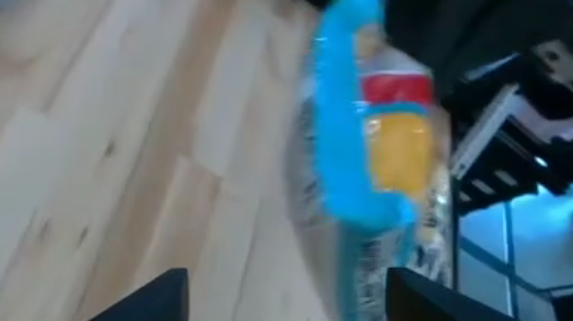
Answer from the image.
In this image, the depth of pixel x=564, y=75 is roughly 257 millimeters.
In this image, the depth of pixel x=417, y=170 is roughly 158 millimeters.
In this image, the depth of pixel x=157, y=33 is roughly 456 millimeters.
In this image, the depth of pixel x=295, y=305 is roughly 435 millimeters.
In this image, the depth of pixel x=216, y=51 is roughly 497 millimeters.
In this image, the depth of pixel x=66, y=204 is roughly 339 millimeters.
